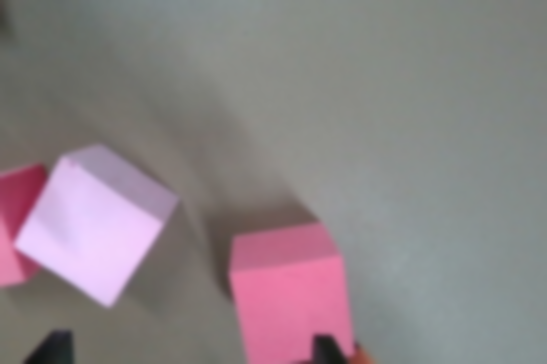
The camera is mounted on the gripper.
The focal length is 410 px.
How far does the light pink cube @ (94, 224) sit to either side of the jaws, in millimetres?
Left: 55 millimeters
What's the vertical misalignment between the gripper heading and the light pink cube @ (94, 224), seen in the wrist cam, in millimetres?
Up: 46 millimeters
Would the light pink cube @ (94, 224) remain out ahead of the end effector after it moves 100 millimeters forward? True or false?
False
